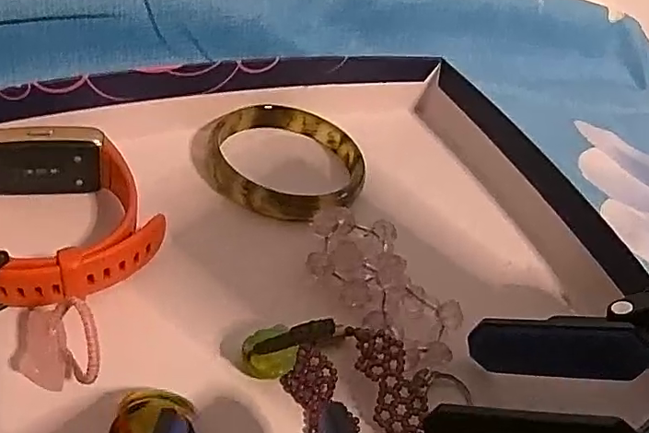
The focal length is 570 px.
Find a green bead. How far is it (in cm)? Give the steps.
Pixel: (258, 364)
Edge pixels: (241, 361), (296, 347)
Apparent span = sqrt((296 - 241)**2 + (361 - 347)**2) = 57 px
Actual span ~ 1.6 cm
Depth = focal length * actual span / apparent span = 570 * 1.6 / 57 = 16.0 cm
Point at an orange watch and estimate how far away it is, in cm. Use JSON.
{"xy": [49, 159], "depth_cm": 17.6}
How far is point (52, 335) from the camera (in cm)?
14.7
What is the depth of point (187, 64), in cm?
20.3
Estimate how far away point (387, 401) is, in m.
0.155
